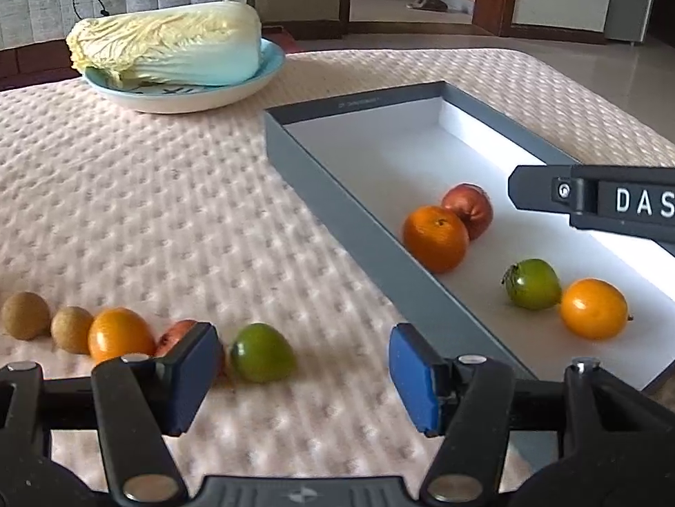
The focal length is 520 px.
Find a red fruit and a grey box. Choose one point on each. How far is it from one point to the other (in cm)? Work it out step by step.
Red fruit: at (468, 210), depth ≈ 29.8 cm
Grey box: at (346, 195), depth ≈ 28.3 cm
Gap in the image plane ≈ 7.5 cm
Depth gap = 29.8 − 28.3 = 1.5 cm
Total distance = √(gap in the image plane² + depth gap²) = √(7.5² + 1.5²) = 7.6 cm
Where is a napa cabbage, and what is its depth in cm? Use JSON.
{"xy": [168, 47], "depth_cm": 45.6}
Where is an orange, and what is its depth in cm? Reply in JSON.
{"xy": [593, 309], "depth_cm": 23.1}
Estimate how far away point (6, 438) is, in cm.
6.4
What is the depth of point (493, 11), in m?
2.560
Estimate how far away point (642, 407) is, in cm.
7.0
